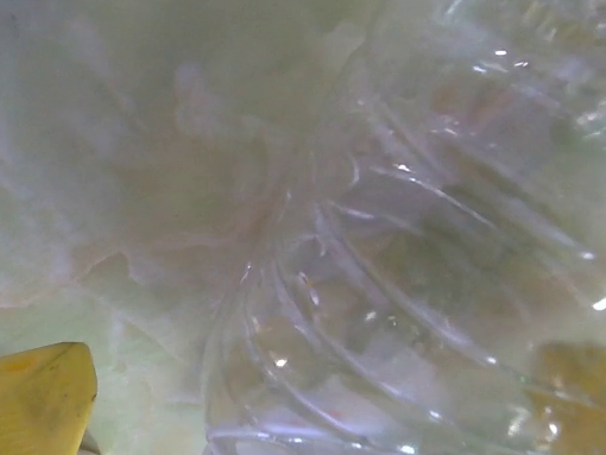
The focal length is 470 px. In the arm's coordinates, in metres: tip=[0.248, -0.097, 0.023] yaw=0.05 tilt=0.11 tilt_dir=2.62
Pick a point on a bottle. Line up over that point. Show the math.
Bottle: pixel (456, 305)
Going straight down, the gripper lands at: (316, 299)
Error right in the image ≈ 0.032 m
Error up in the image ≈ 0.000 m
Image right, in the arm's axes = (cos(yaw), sin(yaw)) = (cos(0.05), sin(0.05)) = (0.999, 0.050)
Image up, in the arm's axes = (-sin(yaw), cos(yaw)) = (-0.050, 0.999)
Move = error right × image right + error up × image up = 0.032 × (0.999, 0.050) + 0.000 × (-0.050, 0.999) = (0.032, 0.002) m
Target = tip + move = (0.248, -0.097) + (0.032, 0.002) = (0.280, -0.095) m
Distance to move = √(0.032² + 0.002²) = 0.032 m
Lined up before moving (within 0.02 m)? 0.032 ≥ 0.02, so no
